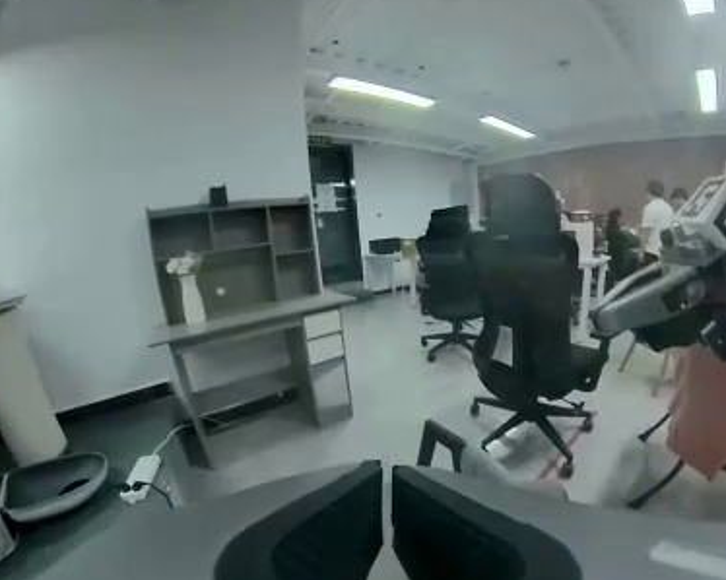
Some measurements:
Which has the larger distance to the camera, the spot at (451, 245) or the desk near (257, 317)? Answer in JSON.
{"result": "spot at (451, 245)"}

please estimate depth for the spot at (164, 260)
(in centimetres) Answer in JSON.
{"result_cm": 136.6}

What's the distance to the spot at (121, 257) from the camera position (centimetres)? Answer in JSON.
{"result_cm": 136.4}

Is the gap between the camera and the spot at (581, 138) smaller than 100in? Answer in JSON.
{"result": false}

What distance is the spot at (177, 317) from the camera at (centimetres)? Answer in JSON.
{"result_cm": 142.5}

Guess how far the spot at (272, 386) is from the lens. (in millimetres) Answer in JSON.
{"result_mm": 1647}

